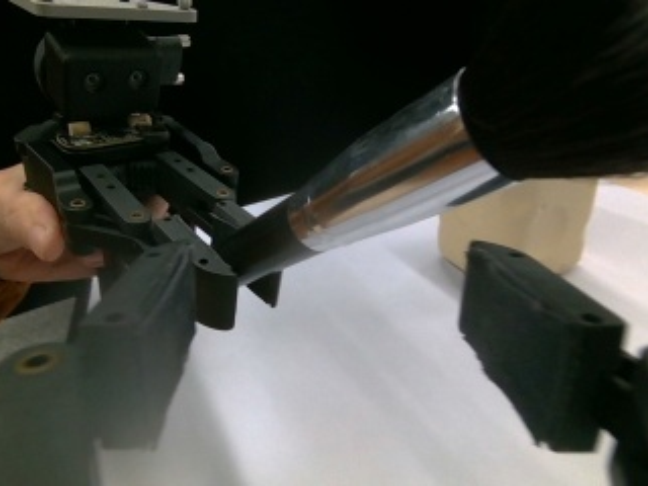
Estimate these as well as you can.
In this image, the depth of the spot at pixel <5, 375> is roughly 0.06m.
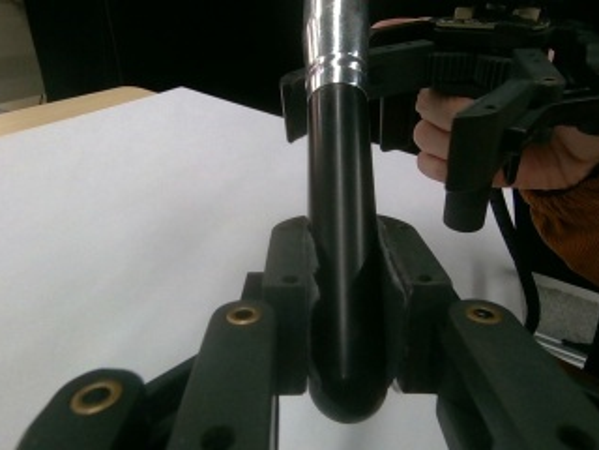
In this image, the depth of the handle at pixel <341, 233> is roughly 0.09m.
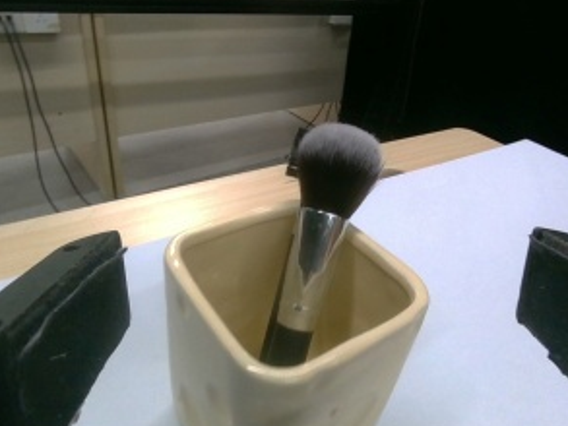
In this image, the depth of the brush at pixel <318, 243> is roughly 0.17m.
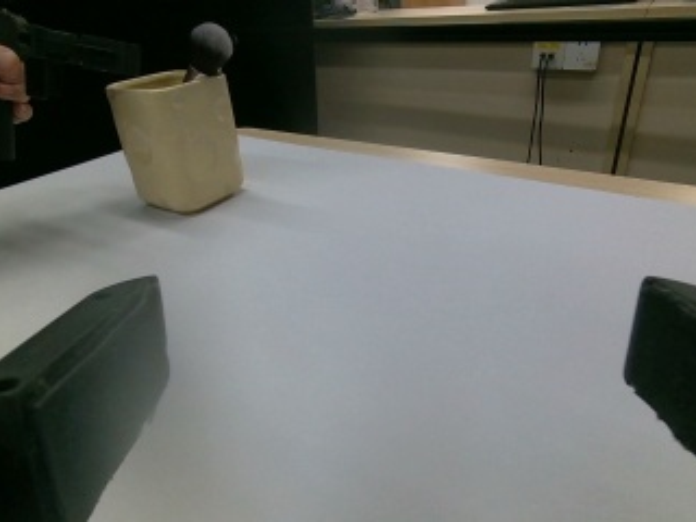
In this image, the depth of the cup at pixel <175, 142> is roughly 0.39m.
